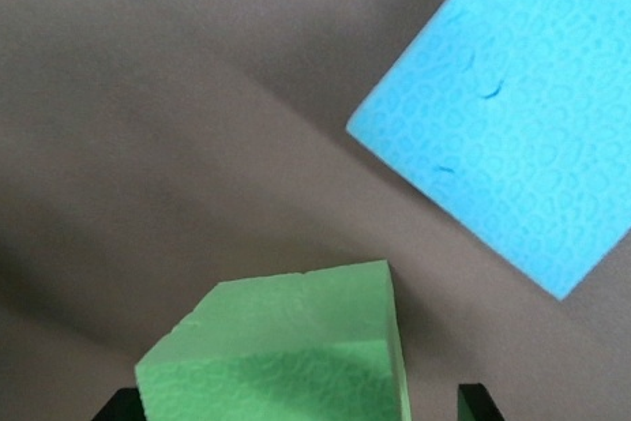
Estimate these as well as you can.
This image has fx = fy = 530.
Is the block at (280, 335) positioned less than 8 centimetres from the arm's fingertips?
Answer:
Yes.
